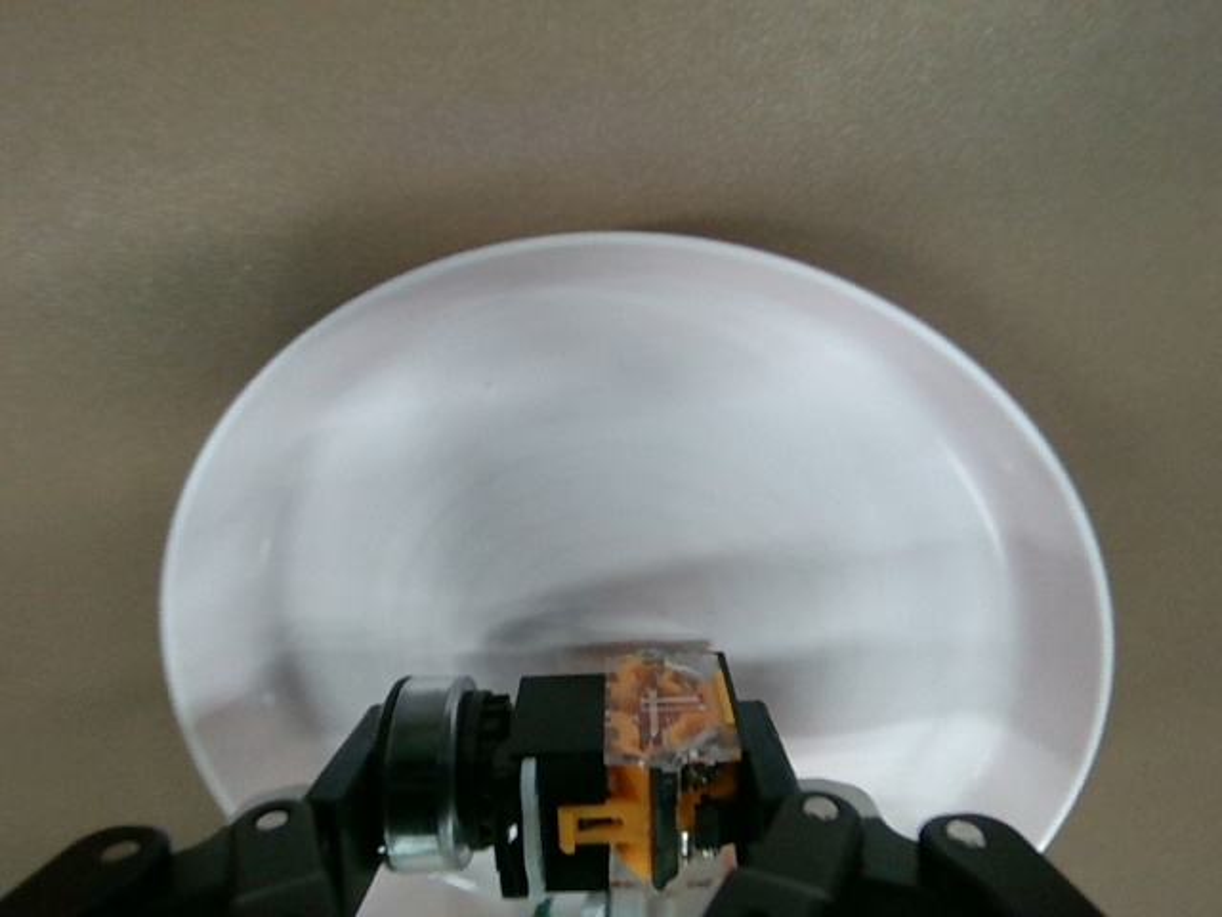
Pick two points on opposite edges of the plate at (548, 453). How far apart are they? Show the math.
Real span ≈ 16.4 cm
Edge pixels: (177, 511), (1096, 550)
Span in the image = √((1096 - 177)² + (550 - 511)²) = 920 px
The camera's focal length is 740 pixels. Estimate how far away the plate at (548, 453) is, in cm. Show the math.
Depth = focal length × real span / span in the image = 740 × 16.4 / 920 = 13.2 cm
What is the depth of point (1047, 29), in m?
0.116
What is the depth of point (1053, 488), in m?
0.125
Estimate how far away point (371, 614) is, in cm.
16.1
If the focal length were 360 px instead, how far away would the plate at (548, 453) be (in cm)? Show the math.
Depth = focal length × real span / span in the image = 360 × 16.4 / 920 = 6.4 cm
